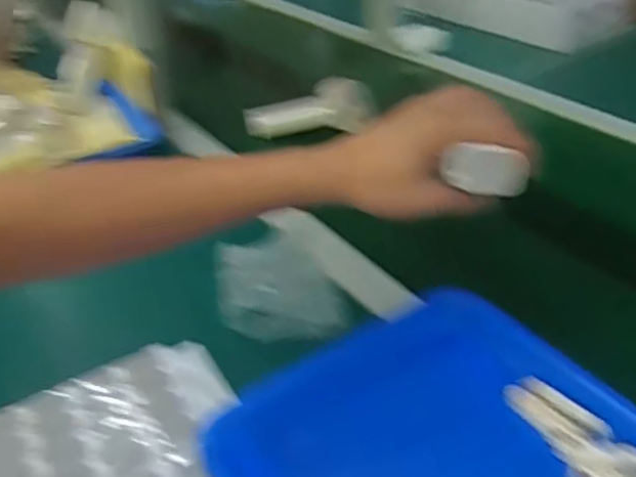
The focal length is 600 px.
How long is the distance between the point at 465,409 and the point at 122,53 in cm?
71.3

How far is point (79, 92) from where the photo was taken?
0.92m

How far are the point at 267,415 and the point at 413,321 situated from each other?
0.13 meters

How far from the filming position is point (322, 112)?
78.6 centimetres

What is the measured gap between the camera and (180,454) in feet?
1.34

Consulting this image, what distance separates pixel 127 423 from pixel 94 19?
0.61 m

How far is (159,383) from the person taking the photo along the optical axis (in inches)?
18.18

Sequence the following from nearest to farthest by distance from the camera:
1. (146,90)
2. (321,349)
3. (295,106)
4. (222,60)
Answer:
1. (321,349)
2. (295,106)
3. (146,90)
4. (222,60)

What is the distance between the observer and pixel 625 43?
0.93 meters

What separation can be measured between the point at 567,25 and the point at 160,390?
3.186ft

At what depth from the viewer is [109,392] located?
45.7cm

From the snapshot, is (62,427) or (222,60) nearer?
(62,427)

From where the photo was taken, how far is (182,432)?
0.42m

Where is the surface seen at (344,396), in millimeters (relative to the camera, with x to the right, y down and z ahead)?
(19, 113, 428)

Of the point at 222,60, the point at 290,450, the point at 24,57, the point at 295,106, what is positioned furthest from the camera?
the point at 222,60

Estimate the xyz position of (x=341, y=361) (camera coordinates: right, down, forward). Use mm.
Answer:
(17, 90, 440)

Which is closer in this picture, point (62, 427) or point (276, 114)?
point (62, 427)

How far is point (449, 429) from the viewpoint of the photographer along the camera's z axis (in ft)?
1.37

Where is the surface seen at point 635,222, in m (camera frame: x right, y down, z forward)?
(0.337, -0.017, 0.659)

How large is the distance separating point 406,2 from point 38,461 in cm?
95.2

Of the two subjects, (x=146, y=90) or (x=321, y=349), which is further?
(x=146, y=90)

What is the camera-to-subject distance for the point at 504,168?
0.38 m

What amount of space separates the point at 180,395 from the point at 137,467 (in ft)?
0.22
